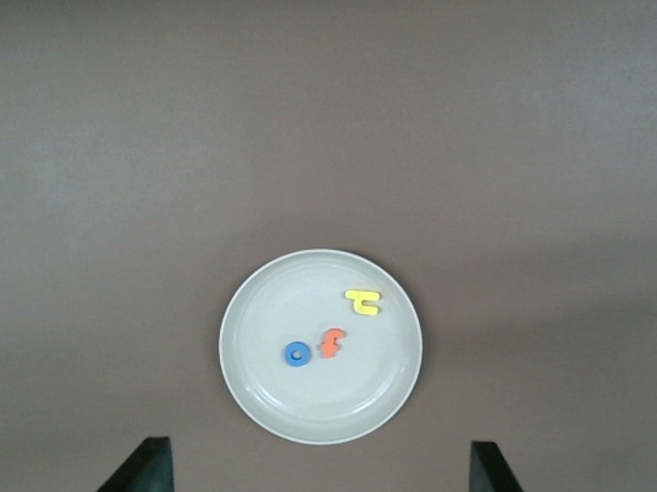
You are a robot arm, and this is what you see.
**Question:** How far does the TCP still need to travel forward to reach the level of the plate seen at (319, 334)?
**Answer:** 34.6 centimetres

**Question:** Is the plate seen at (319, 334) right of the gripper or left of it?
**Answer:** left

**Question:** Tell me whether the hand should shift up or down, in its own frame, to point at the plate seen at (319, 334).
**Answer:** down

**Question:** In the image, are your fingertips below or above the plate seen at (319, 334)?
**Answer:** below

